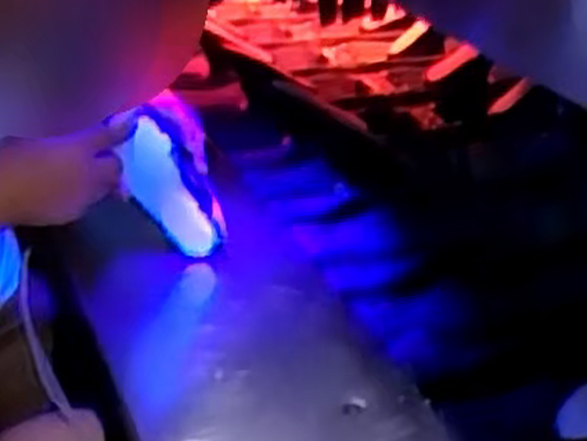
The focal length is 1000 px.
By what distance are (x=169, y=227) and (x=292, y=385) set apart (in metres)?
0.252

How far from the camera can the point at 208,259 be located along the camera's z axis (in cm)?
110.6

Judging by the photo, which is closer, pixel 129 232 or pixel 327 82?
pixel 129 232

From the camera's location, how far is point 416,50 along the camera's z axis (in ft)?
6.673

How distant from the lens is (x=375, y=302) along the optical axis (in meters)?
1.110

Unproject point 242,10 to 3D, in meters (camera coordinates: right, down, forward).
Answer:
(-0.117, -0.498, 2.373)

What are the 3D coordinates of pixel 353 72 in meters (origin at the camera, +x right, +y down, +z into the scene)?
(0.115, -0.281, 1.886)

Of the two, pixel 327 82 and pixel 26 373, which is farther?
pixel 327 82

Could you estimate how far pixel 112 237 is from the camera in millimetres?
1091

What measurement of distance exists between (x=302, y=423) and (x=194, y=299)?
0.883 ft

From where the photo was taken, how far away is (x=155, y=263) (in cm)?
110.4

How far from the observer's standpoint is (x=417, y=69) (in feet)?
6.108

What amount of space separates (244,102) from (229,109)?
3.6 cm

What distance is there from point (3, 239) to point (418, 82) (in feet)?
3.226

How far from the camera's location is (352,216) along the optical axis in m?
1.343

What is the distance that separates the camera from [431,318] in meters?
1.071

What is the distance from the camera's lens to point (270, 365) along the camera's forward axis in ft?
3.145

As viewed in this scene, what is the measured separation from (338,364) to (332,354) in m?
0.022

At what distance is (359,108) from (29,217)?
94.4 cm

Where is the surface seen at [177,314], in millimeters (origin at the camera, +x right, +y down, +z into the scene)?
(-117, 97, 1063)
